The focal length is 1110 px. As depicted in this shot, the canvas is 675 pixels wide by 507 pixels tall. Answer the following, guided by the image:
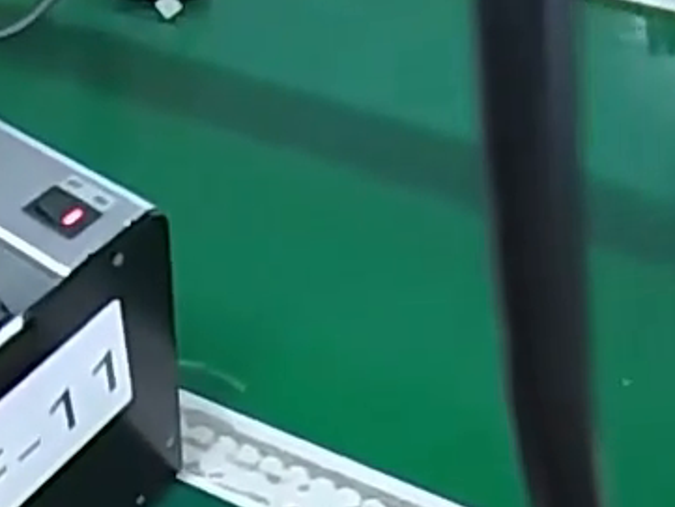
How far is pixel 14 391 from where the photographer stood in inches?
12.17

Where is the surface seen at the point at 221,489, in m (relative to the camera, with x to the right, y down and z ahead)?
(-0.046, 0.093, 0.434)

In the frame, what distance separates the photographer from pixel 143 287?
345mm

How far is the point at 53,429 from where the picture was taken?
1.094 feet

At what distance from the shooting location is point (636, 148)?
2.564 ft

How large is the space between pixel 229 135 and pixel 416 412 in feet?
0.711

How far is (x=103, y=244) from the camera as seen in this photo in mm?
320

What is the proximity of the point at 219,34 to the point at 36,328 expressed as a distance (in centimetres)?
43.5

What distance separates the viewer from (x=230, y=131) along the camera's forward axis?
731mm

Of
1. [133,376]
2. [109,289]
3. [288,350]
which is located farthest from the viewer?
[288,350]

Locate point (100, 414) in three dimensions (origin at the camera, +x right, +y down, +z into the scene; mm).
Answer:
(-77, 52, 352)

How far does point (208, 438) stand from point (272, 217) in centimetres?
30.8

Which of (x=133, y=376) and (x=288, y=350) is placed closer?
(x=133, y=376)

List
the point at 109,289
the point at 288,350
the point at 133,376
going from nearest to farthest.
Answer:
1. the point at 109,289
2. the point at 133,376
3. the point at 288,350

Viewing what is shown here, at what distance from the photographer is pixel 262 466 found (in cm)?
44.7

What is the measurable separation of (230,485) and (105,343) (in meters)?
0.121

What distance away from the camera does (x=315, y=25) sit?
28.69 inches

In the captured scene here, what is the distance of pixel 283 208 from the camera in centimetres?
74.2

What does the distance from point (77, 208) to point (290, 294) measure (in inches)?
16.61

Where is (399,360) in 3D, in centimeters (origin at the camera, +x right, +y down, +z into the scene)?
(3.8, 6.9, 73.4)

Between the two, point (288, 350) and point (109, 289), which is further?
point (288, 350)

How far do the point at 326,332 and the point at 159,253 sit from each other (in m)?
0.405
